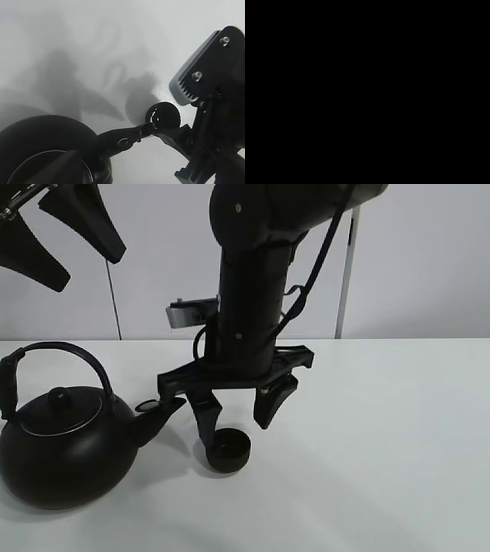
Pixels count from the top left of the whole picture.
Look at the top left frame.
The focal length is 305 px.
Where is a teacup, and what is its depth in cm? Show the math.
Pixel: (163, 115)
Edge pixels: (145, 116), (180, 116)
Size in pixels = 180 − 145 = 35 px
Actual size ≈ 4.4 cm
Depth = focal length × actual size / size in pixels = 305 × 4.4 / 35 = 38.3 cm
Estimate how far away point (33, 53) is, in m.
0.342
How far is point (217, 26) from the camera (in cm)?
43.1
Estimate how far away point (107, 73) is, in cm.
37.7
